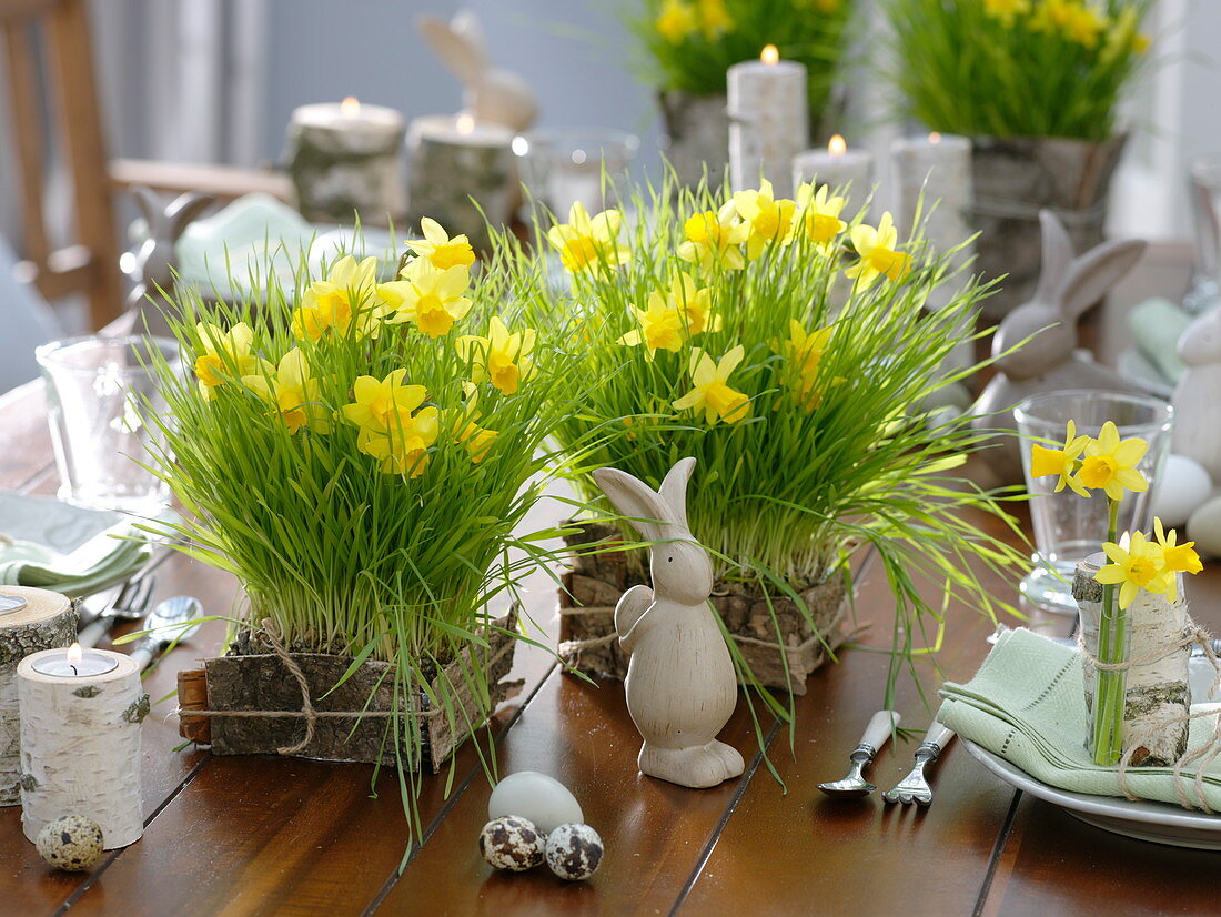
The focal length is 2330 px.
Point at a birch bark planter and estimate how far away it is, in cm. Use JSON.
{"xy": [352, 697], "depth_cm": 129.1}
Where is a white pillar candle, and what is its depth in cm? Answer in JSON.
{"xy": [81, 741], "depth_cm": 119.3}
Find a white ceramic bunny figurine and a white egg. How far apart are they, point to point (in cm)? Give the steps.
White ceramic bunny figurine: pixel (674, 638), depth: about 126.4 cm
White egg: pixel (535, 799), depth: about 121.5 cm
Difference across the image: about 10.9 cm
Depth difference = 126.4 - 121.5 = 4.9 cm
Straight-line distance = sqrt(difference across the image^2 + depth difference^2) = sqrt(10.9^2 + 4.9^2) = 12.0 cm
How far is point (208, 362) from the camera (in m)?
1.24
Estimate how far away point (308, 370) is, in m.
1.23
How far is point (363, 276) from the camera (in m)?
1.25
